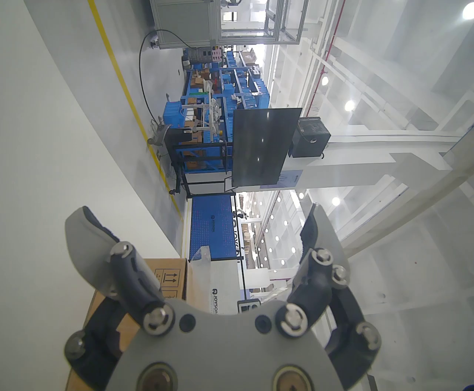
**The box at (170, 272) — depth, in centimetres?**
31.1 cm

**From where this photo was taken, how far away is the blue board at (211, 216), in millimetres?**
3763 mm

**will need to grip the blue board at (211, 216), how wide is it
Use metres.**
0.859 m

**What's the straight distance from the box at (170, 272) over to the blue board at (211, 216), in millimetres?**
3467 mm

